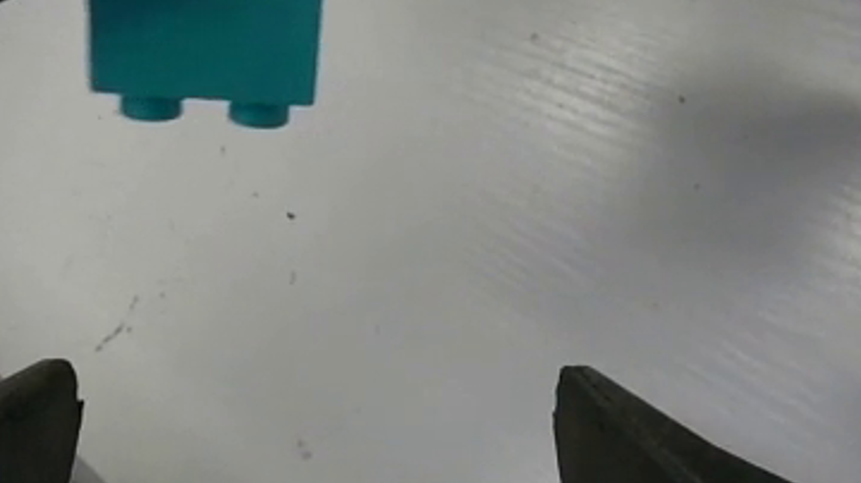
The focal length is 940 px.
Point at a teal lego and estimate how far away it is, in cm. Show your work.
Location: (180, 27)
Edge pixels: (88, 35), (315, 47)
Span in pixels = sqrt((315 - 88)^2 + (47 - 35)^2) = 227 px
Actual span ≈ 3.1 cm
Distance from the camera = focal length * actual span / span in pixels = 940 * 3.1 / 227 = 12.8 cm
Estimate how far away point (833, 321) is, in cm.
25.8
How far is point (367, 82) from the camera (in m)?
0.36
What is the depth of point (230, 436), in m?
0.40
